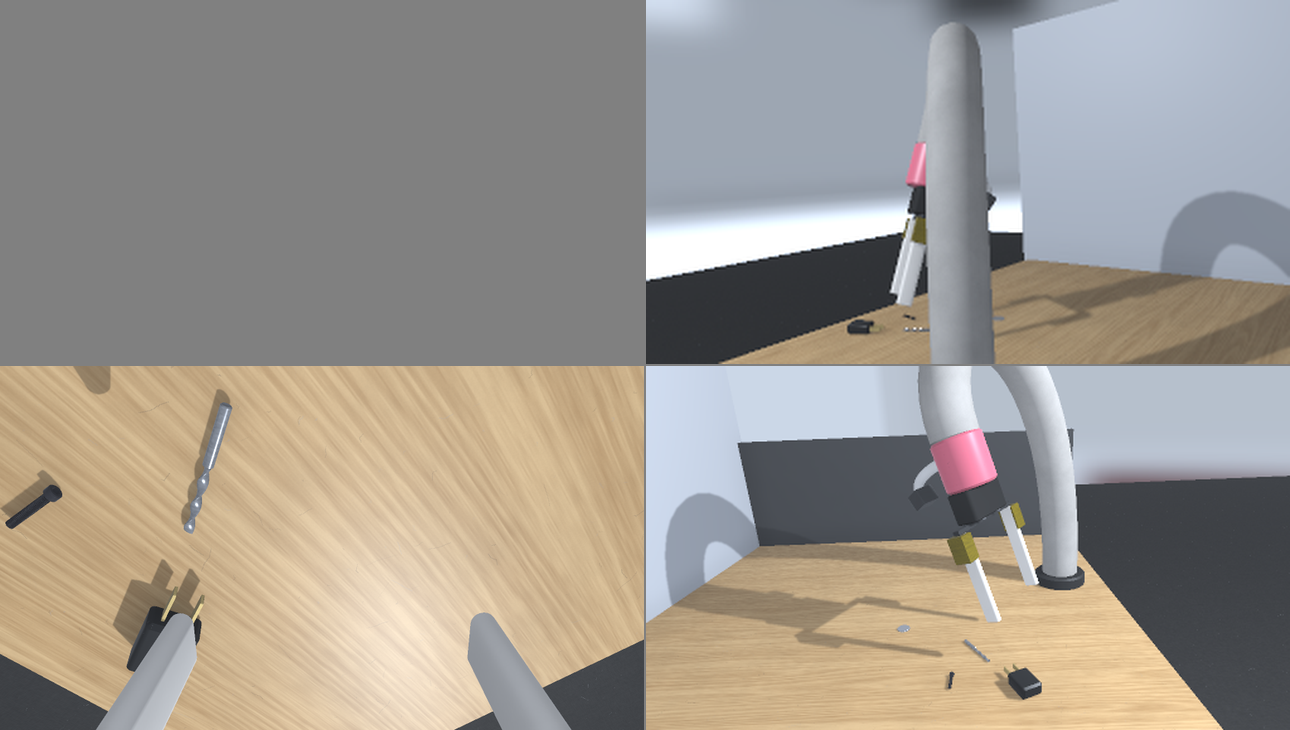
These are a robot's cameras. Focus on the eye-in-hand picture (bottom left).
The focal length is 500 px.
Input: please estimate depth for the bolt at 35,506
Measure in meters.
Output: 0.197 m
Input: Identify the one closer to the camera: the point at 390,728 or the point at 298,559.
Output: the point at 298,559
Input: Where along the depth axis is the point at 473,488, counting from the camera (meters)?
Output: 0.217 m
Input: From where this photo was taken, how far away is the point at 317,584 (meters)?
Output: 0.242 m
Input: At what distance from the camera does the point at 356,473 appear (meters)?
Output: 0.207 m
